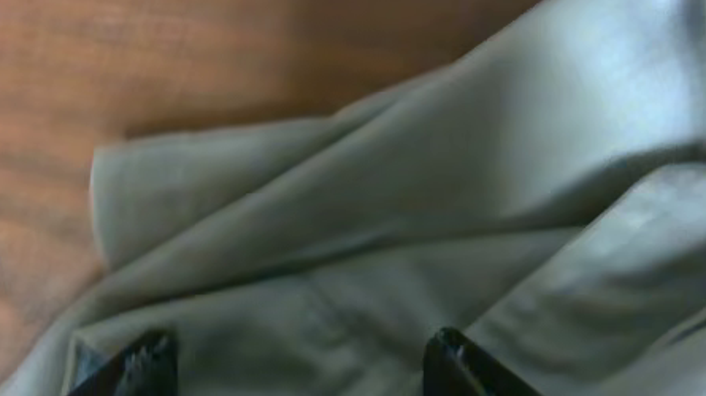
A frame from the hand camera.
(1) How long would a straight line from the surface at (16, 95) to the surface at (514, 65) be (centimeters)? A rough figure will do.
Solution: I'd say 11cm.
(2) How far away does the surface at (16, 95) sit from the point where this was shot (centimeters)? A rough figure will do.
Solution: About 11cm from the camera.
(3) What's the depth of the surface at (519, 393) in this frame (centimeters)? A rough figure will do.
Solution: Roughly 7cm.
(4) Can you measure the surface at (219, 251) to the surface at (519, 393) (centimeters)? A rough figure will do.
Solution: Roughly 7cm.
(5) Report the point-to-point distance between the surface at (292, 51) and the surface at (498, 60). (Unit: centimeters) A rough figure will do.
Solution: I'd say 5cm.
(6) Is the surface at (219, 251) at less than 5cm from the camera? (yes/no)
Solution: no
